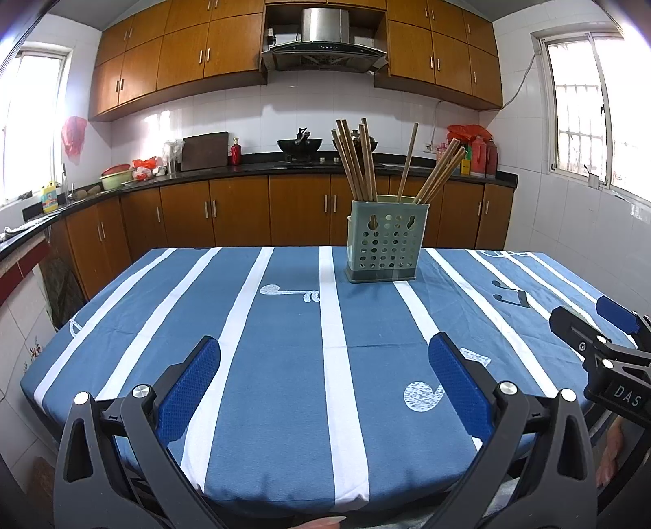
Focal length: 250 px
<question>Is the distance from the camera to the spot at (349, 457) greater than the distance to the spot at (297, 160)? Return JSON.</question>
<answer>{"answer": false}</answer>
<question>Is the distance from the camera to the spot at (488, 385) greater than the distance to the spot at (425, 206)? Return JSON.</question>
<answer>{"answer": false}</answer>
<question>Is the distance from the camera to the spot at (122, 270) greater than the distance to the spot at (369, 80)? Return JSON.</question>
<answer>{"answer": false}</answer>
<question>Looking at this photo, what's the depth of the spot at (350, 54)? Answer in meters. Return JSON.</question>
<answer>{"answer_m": 1.27}</answer>
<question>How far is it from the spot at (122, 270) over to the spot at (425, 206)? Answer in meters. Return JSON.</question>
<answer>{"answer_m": 1.92}</answer>
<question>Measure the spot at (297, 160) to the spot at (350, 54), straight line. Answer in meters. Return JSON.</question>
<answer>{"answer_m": 0.89}</answer>
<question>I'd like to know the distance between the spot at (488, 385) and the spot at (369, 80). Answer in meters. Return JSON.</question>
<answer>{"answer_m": 2.29}</answer>
